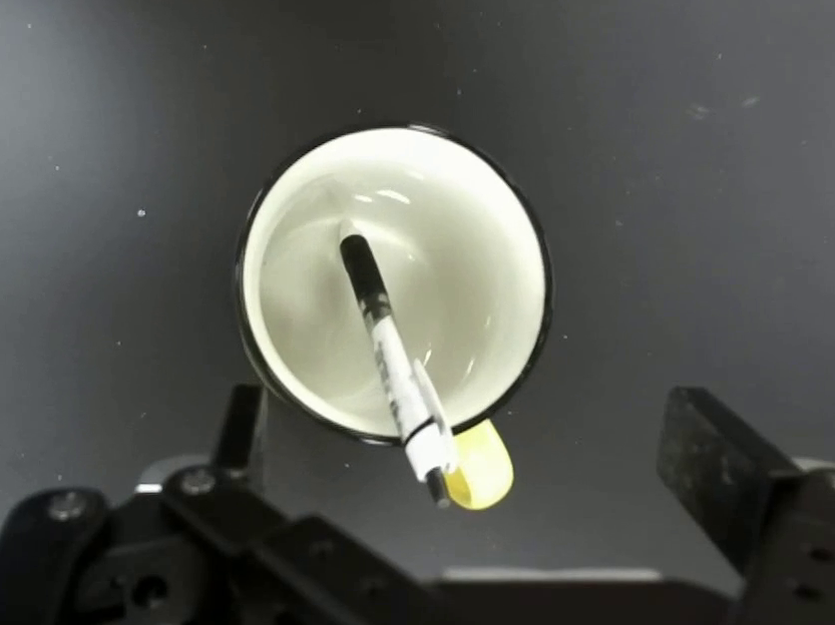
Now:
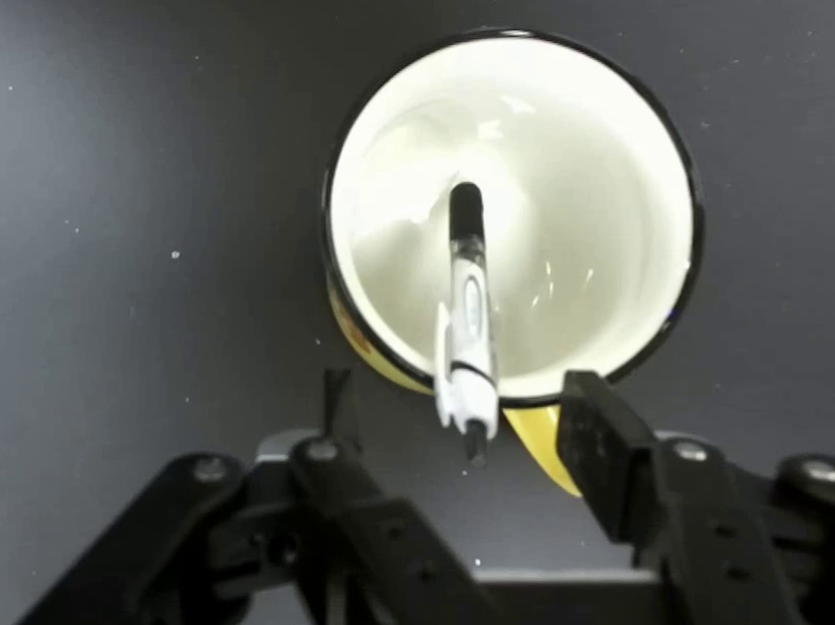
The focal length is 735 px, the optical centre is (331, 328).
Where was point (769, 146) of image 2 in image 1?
[666, 255]
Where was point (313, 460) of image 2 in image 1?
on the gripper
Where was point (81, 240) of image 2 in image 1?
[59, 178]
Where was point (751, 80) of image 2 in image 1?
[665, 196]
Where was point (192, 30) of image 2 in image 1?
[207, 20]
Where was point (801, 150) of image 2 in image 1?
[691, 265]
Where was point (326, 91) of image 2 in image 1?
[311, 107]
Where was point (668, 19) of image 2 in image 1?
[611, 127]
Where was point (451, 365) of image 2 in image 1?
moved
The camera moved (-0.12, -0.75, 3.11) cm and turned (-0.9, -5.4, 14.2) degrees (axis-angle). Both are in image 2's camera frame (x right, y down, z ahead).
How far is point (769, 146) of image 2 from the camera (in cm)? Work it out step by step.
Same point in image 1: (666, 255)
Lens distortion: small
With the camera's turn undone = (666, 255) rotated by (0.9, 5.4, -14.2) degrees = (722, 147)
Parallax in x = 722 − 769 = -47 px
Pixels from centre = 722 − 331 = 391 px
Depth = (focal length × move right − pixels from centre × move ahead) ÷ parallax = (735 × (-0.12) − 391 × 3.11) ÷ (-47) = (-88.2 − 1216.01) ÷ (-47) = -1304.21 ÷ (-47) = 27.7 cm
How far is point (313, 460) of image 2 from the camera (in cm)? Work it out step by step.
Same point in image 1: it moves with the camera, so can't triangulate
Depth ≈ 12.2 cm
